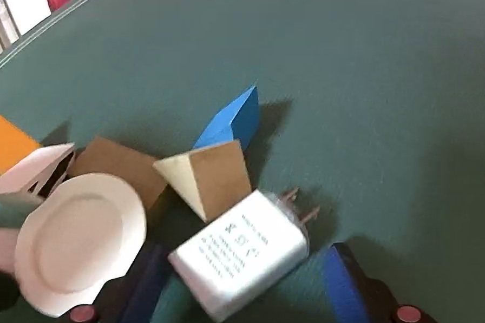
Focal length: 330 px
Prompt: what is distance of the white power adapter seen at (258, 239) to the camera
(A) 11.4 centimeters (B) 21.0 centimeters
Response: (A)

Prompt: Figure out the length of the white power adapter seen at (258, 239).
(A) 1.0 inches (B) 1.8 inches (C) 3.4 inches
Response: (B)

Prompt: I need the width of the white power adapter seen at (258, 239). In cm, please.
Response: 3.1 centimeters

